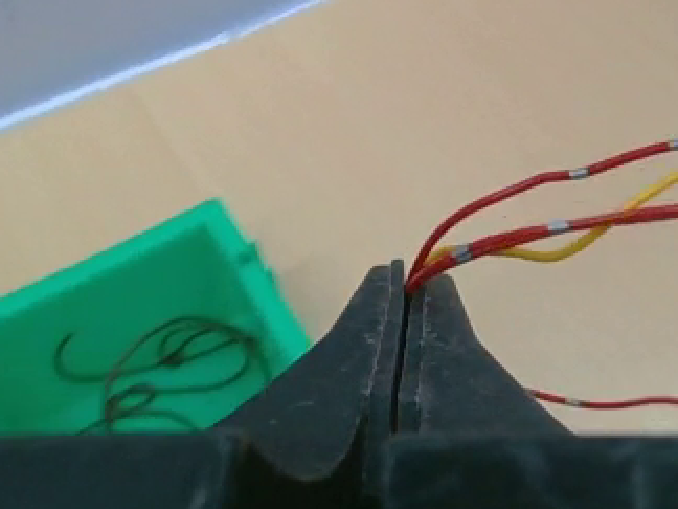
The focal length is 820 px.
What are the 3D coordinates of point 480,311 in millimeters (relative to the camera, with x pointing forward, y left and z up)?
(396, -69, -27)

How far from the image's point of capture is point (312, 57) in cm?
51.0

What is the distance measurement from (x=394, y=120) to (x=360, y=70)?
0.048 m

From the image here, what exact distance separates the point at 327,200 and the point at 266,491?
0.404 m

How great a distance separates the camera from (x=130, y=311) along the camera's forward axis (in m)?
0.356

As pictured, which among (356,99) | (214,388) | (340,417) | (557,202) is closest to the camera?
(340,417)

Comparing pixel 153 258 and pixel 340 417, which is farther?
pixel 153 258

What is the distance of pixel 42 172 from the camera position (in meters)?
0.476

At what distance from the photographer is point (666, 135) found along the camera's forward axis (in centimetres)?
44.6

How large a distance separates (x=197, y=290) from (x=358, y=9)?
0.254 meters

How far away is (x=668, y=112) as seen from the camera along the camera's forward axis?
456 mm

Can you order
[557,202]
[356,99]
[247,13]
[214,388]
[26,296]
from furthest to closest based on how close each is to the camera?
[247,13]
[356,99]
[557,202]
[214,388]
[26,296]

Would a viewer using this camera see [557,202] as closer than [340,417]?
No

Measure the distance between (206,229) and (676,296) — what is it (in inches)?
8.90

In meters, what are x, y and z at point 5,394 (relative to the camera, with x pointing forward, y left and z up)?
(0.341, 0.129, -0.054)

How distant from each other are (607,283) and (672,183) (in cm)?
7.8

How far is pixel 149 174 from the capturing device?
46.7 centimetres

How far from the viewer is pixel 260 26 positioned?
531 millimetres

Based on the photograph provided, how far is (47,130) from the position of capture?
494mm

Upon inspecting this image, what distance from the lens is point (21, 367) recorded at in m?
0.344

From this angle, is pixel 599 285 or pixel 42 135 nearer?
pixel 599 285

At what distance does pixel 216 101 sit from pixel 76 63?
0.086 m

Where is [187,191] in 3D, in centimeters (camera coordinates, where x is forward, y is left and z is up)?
(45.7, 8.1, 3.5)
